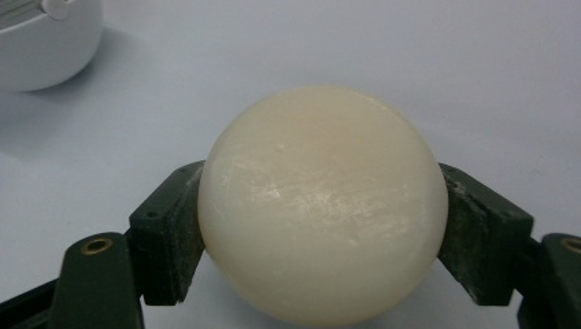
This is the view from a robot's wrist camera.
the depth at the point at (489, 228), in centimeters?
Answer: 6.7
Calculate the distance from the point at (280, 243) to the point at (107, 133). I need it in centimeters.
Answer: 12.9
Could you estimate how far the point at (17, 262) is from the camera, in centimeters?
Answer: 12.5
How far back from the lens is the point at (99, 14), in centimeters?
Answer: 15.0
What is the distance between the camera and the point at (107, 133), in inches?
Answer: 6.0
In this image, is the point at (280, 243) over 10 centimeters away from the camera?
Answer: no
